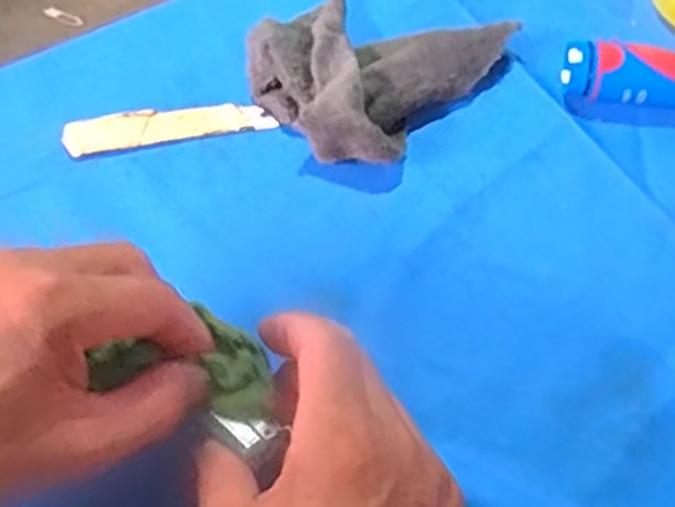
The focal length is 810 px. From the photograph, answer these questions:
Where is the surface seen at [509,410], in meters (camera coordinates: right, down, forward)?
(0.077, 0.070, 0.358)

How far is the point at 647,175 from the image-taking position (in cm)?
43.3

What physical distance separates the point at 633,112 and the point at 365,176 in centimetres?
15.8

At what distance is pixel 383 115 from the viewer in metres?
0.447

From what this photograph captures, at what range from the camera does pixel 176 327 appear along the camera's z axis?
0.317 metres

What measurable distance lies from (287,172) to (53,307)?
18.9 centimetres

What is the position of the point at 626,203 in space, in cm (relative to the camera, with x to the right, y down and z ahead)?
(15.5, -2.7, 42.4)

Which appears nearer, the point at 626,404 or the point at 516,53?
the point at 626,404

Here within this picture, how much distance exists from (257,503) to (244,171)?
0.203 meters

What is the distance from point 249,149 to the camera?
45.1cm

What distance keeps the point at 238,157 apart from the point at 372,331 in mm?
131

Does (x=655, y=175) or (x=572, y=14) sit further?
(x=572, y=14)

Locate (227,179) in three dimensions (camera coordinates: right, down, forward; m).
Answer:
(-0.058, -0.039, 0.440)

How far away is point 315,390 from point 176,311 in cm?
6.2

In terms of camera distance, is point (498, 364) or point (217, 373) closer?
point (217, 373)

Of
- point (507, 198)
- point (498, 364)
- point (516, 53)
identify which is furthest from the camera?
point (516, 53)

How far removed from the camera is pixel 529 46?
0.489 metres

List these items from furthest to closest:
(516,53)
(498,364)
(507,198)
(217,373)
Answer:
1. (516,53)
2. (507,198)
3. (498,364)
4. (217,373)

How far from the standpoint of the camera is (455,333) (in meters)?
0.381

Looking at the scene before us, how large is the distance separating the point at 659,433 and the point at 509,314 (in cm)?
8.7

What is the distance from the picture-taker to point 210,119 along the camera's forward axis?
46.1 centimetres

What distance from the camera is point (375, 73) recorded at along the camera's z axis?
0.452 m

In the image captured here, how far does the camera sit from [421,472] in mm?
288
